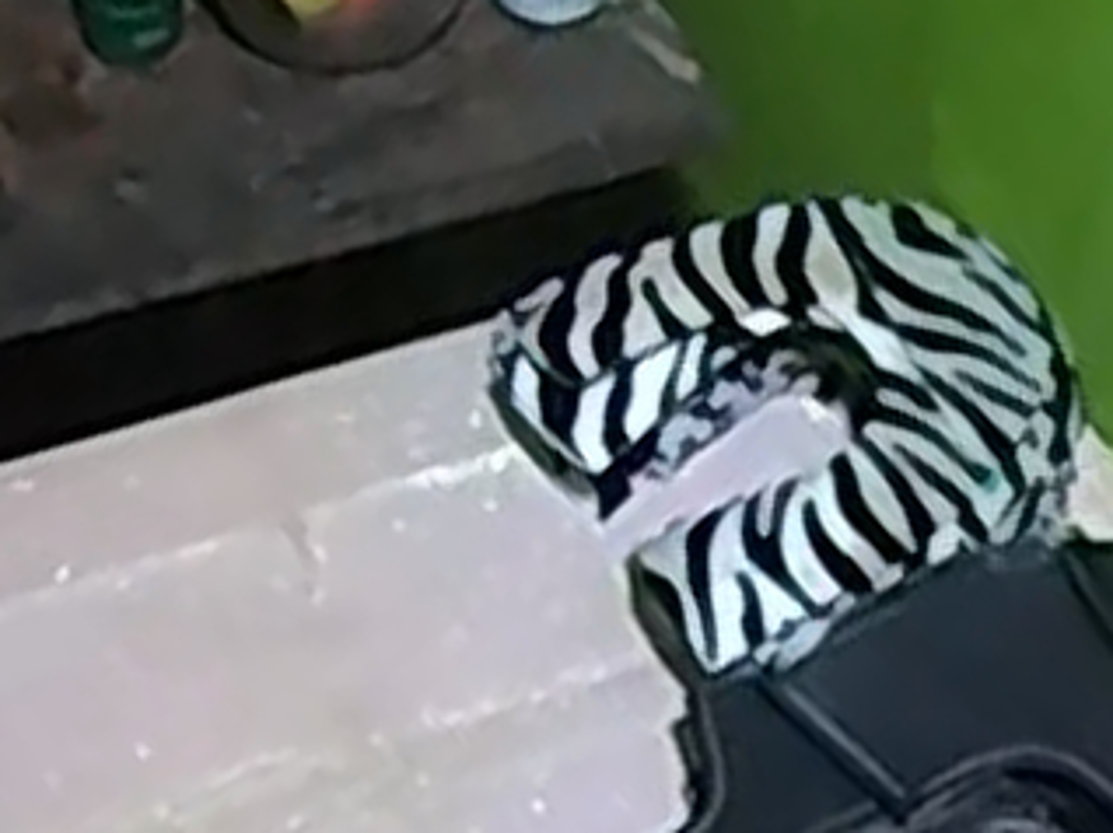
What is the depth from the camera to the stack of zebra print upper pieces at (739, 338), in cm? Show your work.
Opposite edges: (570, 494), (1027, 278)
Physical span across the line of sight ~ 17.0 cm
Apparent span = sqrt((1027 - 570)**2 + (494 - 278)**2) = 505 px
Focal length ~ 2520 px
Distance from the camera = focal length * physical span / apparent span = 2520 * 17.0 / 505 = 84.8 cm
